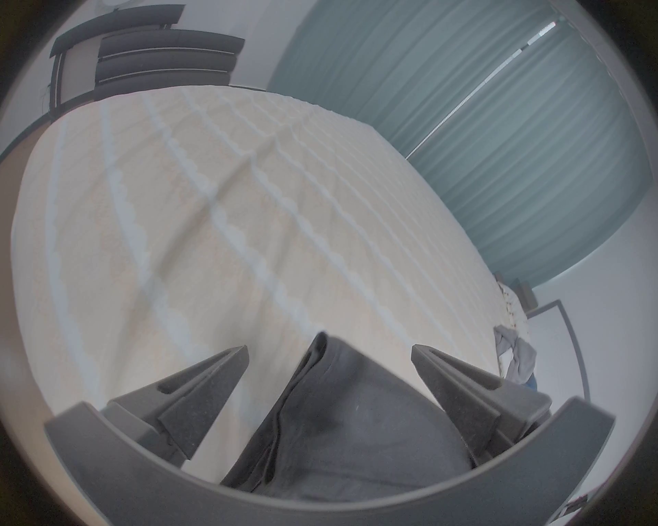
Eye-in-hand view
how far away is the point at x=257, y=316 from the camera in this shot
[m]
I'd say 0.123 m.

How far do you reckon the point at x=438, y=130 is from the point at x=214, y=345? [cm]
Approximately 160.8 cm.

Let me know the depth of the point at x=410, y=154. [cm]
Depth: 117.3 cm.

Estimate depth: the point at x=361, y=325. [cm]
17.5 cm from the camera.

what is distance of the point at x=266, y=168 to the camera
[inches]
That's 8.1 in.

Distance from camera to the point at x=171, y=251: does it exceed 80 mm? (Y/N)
Y

